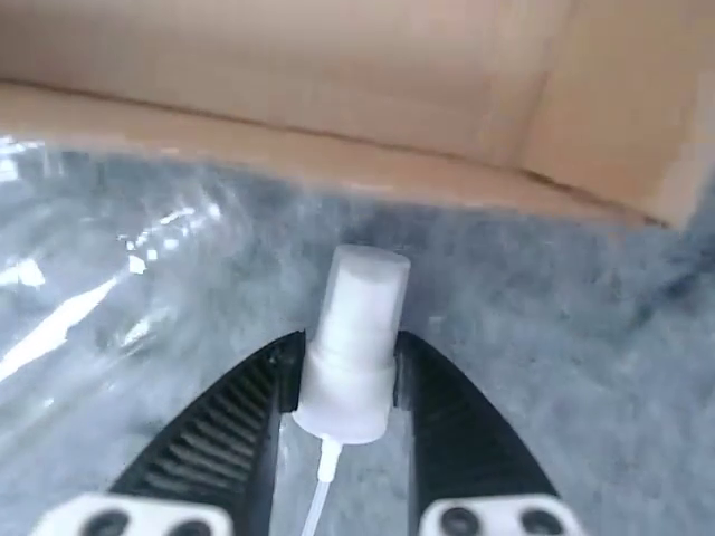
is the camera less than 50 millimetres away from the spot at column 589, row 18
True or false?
false

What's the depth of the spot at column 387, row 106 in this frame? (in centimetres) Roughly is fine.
~12 centimetres

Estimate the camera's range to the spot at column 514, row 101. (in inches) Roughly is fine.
~5 inches

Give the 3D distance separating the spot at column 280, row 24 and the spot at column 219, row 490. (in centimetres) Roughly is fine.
~9 centimetres

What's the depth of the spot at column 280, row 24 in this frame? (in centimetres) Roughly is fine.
~11 centimetres

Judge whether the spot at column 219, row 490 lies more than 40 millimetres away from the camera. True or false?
true

